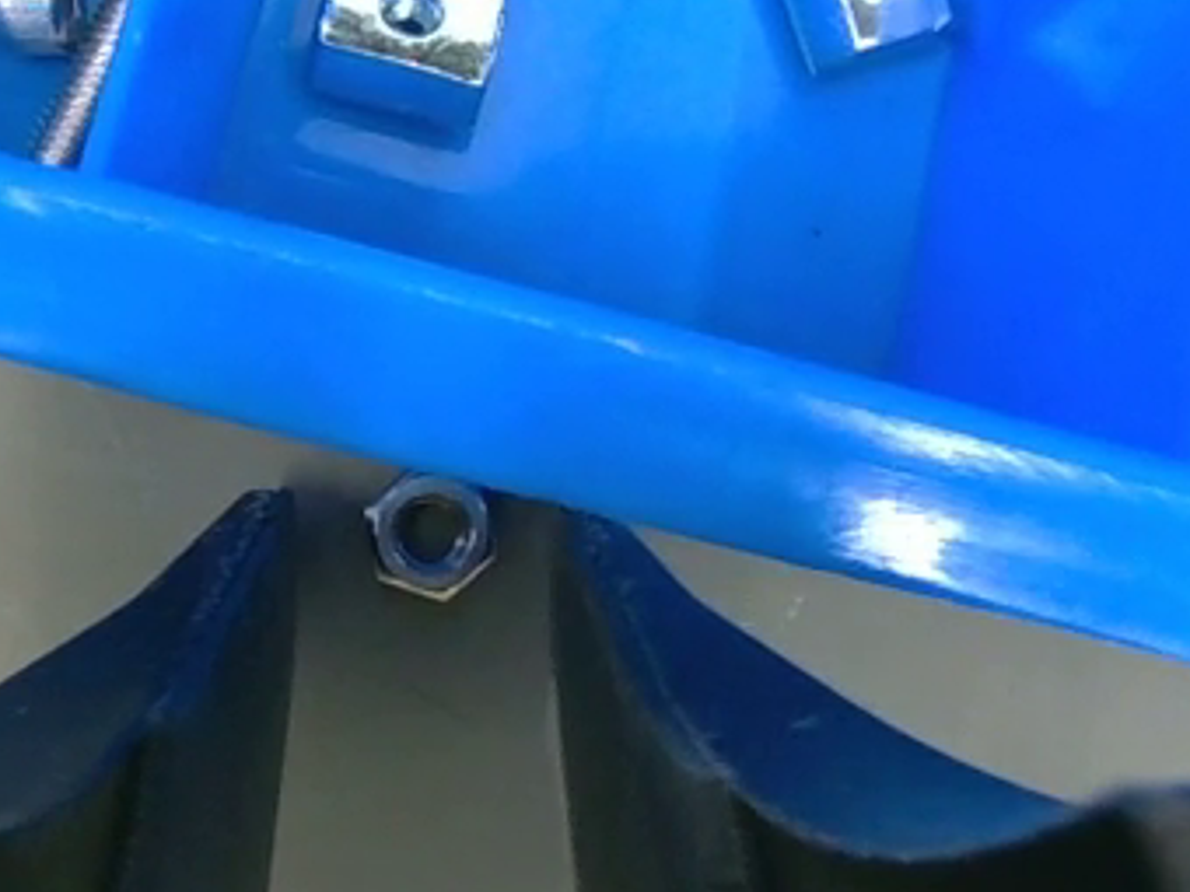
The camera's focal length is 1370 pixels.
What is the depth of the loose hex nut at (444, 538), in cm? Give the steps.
Real size ~ 1.3 cm
Opposite edges: (372, 538), (491, 538)
Size in pixels = 491 - 372 = 119 px
Distance = focal length * real size / size in pixels = 1370 * 1.3 / 119 = 15.0 cm
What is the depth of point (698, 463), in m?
0.074
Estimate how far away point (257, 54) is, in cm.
15.4
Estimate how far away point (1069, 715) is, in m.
0.158
